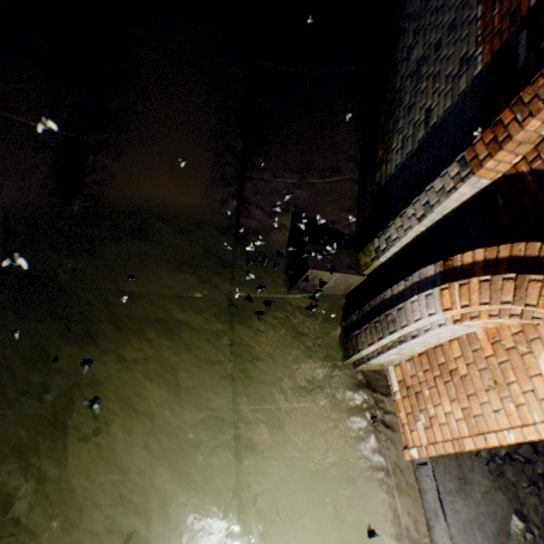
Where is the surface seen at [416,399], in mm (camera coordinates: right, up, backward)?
(1426, -1264, -3765)

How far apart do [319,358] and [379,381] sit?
682mm

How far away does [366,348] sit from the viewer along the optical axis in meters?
3.79

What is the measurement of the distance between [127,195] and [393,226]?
9.16 ft

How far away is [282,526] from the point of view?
334 centimetres

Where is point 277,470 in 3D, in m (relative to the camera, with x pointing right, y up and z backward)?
(0.05, -1.87, -3.57)

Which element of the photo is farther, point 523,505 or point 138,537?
point 523,505

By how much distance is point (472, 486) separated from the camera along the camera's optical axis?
13.0 feet

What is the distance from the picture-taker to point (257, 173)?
4544mm

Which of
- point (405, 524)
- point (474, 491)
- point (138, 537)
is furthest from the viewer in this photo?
point (474, 491)

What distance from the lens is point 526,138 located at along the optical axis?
8.89 ft

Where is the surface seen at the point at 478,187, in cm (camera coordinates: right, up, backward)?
(168, 69, -312)

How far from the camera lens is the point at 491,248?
2.72 metres

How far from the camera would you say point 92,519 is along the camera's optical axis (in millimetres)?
2973

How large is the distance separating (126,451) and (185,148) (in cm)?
315

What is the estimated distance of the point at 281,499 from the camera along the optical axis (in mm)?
3453

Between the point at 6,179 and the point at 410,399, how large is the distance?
440cm

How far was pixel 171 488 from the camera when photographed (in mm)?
3285

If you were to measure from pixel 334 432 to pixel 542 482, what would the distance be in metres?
2.56

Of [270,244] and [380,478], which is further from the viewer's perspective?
[270,244]

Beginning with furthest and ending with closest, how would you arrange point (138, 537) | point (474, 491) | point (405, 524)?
point (474, 491), point (405, 524), point (138, 537)

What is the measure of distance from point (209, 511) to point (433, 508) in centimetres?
211
